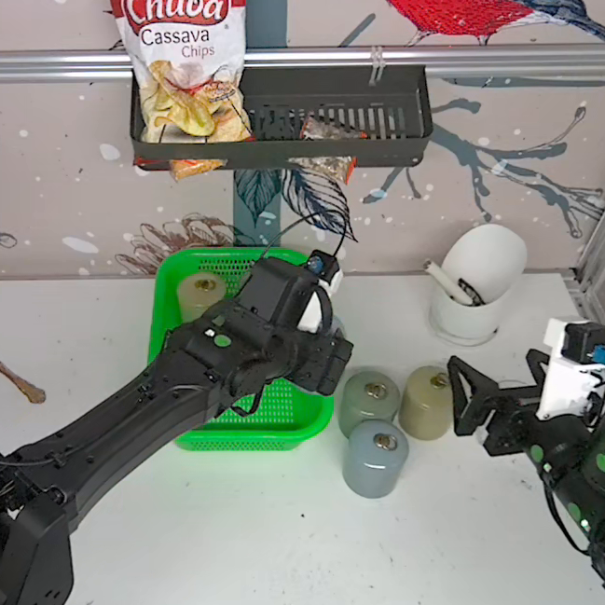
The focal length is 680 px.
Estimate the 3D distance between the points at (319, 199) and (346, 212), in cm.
5.6
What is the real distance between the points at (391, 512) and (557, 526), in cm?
33.6
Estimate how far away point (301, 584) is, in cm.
87.6
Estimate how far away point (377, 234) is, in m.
1.228
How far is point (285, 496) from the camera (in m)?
0.962
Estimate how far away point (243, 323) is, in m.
0.655
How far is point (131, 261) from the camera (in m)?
1.254
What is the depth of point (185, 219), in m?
1.193
